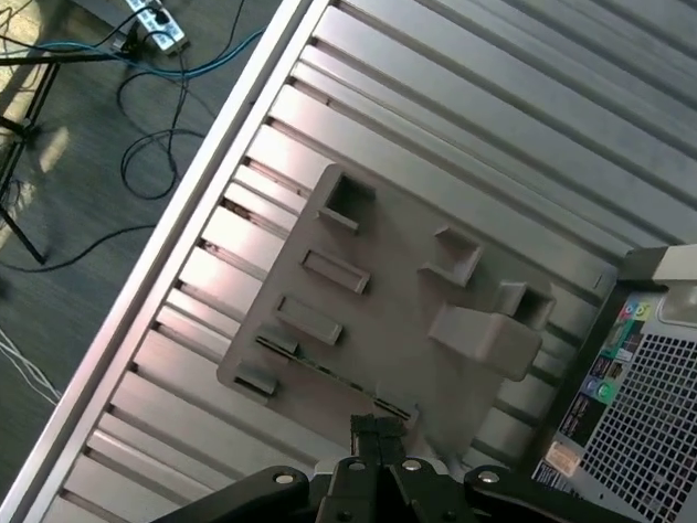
<question>I'd like the distance from the camera to the spot at pixel column 402, row 473. Answer in a sentence.</question>
<answer>It's roughly 10.9 cm from the lens.</answer>
<question>Checking: how far is the spot at pixel column 115, row 143 from my camera right now? Tell me briefly.</question>
<answer>Around 118.6 cm.</answer>
<question>Depth-wise, the spot at pixel column 294, row 127 or the spot at pixel column 209, row 100: which comes first? Reply in plain English.</question>
<answer>The spot at pixel column 294, row 127, by the look of it.</answer>
<question>Is the spot at pixel column 690, row 318 in front of the spot at pixel column 200, row 141, as seen from the camera? True or false?</question>
<answer>True.</answer>
